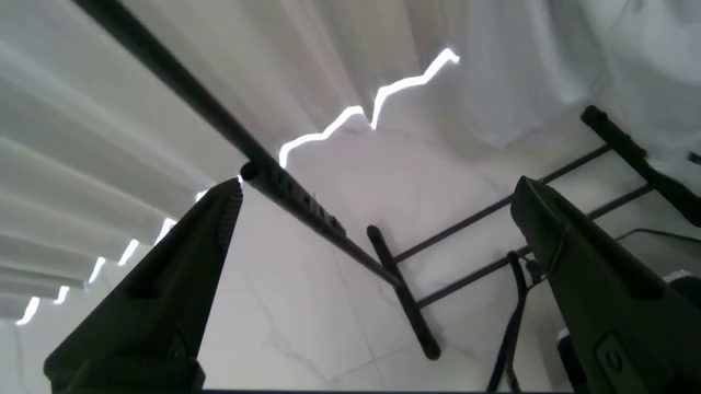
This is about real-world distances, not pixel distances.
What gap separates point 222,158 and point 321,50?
19.53 inches

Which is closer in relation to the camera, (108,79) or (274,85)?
(108,79)

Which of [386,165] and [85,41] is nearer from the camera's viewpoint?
[85,41]

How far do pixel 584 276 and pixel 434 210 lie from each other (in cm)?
93.0

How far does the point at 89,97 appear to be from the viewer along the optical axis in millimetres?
878

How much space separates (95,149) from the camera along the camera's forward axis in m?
1.001

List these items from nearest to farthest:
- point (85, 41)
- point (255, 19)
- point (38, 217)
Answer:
point (85, 41), point (255, 19), point (38, 217)

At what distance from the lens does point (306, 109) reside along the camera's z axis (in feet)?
3.965

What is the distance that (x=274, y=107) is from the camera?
1.159m

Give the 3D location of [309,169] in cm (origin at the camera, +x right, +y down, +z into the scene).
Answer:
(-13.8, -10.6, 127.3)

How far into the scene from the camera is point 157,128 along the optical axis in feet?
3.384

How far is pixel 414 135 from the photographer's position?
1.186 metres

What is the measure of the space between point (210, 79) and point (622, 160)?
1.143 m

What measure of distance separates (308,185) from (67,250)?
34.97 inches

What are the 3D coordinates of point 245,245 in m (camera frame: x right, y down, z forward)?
(-0.357, 0.164, 1.243)

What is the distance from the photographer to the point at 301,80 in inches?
43.57

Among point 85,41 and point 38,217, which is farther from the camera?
point 38,217

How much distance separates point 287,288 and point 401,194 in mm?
470

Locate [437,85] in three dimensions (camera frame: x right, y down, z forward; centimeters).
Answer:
(30.8, -39.0, 122.4)

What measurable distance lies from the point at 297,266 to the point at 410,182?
17.81 inches

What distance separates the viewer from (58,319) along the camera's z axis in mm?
1394

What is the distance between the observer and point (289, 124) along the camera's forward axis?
1.242 meters

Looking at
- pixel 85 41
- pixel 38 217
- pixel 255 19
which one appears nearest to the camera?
pixel 85 41
